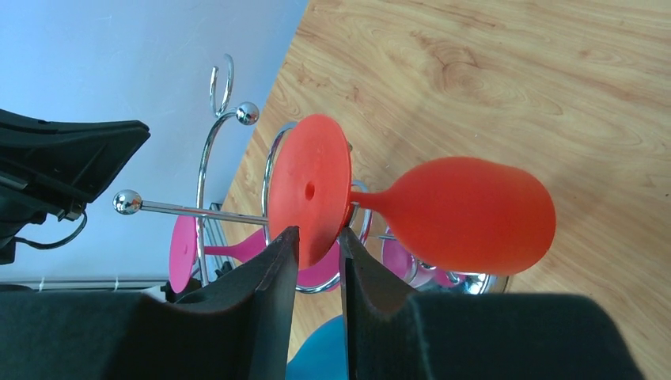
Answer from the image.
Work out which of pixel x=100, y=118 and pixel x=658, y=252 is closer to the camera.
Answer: It's pixel x=658, y=252.
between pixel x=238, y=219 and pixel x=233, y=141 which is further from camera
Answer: Probably pixel x=233, y=141.
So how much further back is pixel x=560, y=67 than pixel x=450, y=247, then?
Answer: 12.3 centimetres behind.
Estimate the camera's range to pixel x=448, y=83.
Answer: 40.0 centimetres, roughly.
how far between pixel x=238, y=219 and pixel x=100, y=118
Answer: Estimated: 64.6 centimetres.
